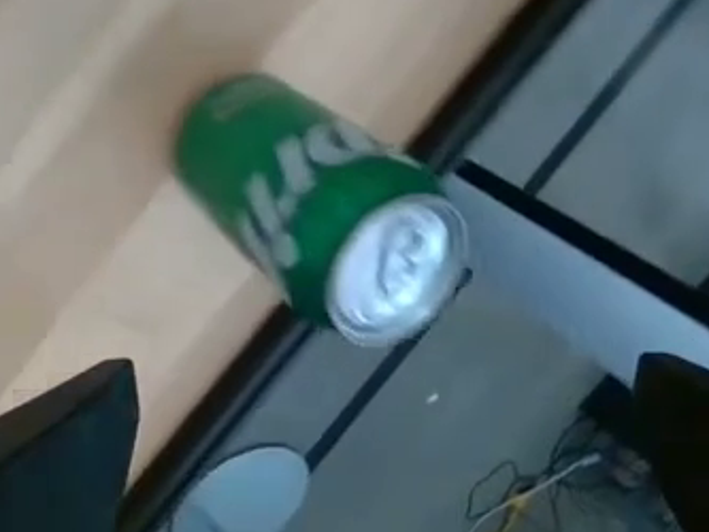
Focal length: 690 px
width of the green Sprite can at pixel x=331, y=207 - 6 cm
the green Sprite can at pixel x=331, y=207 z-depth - 21 cm
